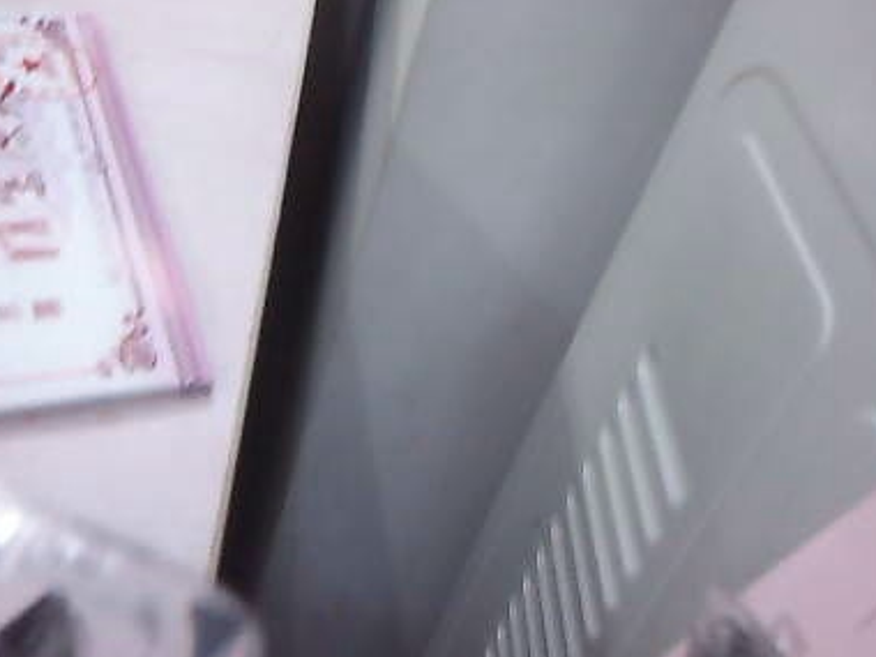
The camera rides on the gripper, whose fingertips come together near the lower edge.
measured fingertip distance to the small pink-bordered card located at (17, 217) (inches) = 6
